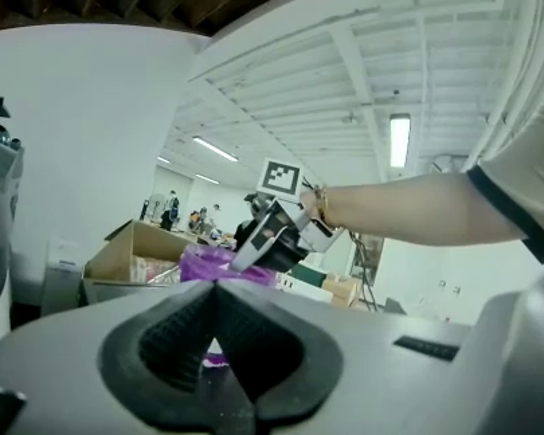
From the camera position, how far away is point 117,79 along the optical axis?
2.643ft

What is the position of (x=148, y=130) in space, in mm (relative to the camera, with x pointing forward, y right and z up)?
(1118, -825, 587)

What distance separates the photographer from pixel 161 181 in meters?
4.483

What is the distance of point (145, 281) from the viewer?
2.650ft

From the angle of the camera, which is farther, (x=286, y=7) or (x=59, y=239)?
(x=286, y=7)

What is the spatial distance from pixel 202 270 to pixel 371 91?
229.4 centimetres

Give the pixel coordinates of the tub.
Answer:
(218, 265)

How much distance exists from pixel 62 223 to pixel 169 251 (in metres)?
0.664

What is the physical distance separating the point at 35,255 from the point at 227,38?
77.76 inches

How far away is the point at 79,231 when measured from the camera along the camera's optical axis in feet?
2.832

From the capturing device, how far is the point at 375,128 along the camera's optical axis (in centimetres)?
216.1

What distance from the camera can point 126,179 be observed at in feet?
3.536

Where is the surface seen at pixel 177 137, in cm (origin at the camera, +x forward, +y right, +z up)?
(355.7, -185.2, 161.0)

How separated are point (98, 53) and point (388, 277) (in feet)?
20.337

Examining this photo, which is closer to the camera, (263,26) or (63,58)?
(63,58)

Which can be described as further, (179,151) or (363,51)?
(179,151)

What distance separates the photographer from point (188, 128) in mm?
3349

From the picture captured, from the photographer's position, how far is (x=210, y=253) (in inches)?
16.22
